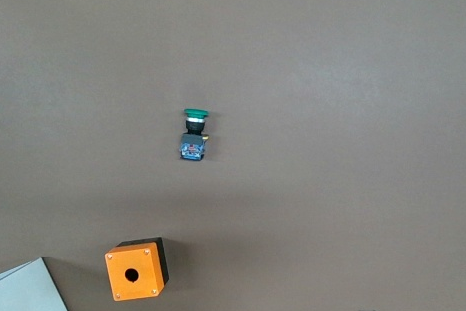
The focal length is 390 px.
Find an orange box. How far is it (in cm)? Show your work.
Location: (138, 269)
Endpoints: (108, 273), (166, 265)
Span in pixels = √((166 − 108)² + (273 − 265)²) = 59 px
Actual span ≈ 9.0 cm
Depth = focal length × actual span / span in pixels = 390 × 9.0 / 59 = 59.5 cm
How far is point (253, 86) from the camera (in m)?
0.61
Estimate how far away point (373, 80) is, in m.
0.61
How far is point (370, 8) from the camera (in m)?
0.59
